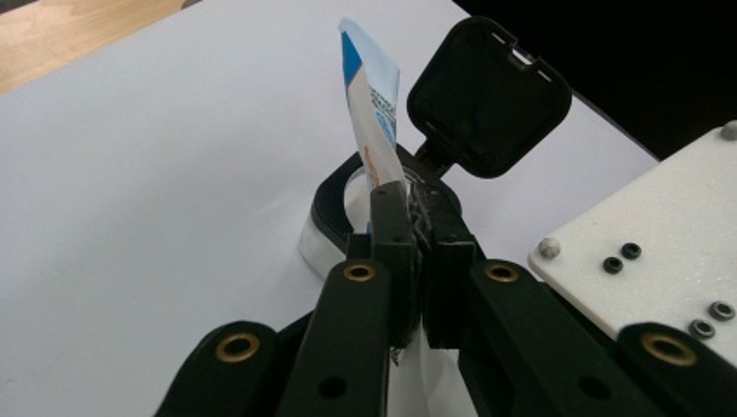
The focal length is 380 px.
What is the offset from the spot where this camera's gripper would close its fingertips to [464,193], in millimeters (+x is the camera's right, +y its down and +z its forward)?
(76, -15, 225)

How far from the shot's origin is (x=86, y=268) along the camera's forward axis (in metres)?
0.231

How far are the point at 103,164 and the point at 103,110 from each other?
4.6 centimetres

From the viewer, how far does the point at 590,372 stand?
0.050 metres

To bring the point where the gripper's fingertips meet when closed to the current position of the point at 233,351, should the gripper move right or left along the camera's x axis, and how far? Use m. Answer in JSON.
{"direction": "left", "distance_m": 0.031}

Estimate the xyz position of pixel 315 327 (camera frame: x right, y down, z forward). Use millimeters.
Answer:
(-8, 19, 60)

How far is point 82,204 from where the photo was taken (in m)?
0.246

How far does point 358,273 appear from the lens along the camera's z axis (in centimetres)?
7.7

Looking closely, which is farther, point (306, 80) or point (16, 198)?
point (306, 80)

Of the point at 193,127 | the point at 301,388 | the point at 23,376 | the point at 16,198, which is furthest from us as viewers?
the point at 193,127

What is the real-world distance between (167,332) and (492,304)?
22.7cm

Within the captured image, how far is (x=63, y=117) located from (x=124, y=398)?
198 millimetres

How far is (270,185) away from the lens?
11.36 inches

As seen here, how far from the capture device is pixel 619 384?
4.8 cm

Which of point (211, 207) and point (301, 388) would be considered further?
point (211, 207)

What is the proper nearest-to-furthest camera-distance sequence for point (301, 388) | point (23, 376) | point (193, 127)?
1. point (301, 388)
2. point (23, 376)
3. point (193, 127)

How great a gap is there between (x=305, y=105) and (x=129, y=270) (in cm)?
18.5

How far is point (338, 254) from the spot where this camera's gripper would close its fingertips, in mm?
112

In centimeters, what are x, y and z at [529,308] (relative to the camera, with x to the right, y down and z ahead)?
(2.7, 1.7, 6.4)

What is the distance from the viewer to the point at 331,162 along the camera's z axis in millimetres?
312

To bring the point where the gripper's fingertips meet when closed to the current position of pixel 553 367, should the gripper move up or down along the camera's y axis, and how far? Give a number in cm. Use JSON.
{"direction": "down", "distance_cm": 2.0}

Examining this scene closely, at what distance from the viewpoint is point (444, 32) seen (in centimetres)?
42.4

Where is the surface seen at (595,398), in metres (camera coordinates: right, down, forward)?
(0.028, 0.023, 0.046)

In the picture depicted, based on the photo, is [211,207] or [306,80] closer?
[211,207]

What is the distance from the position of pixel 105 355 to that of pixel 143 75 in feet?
0.686

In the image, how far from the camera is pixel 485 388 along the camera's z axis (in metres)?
0.072

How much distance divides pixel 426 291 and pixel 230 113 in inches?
10.60
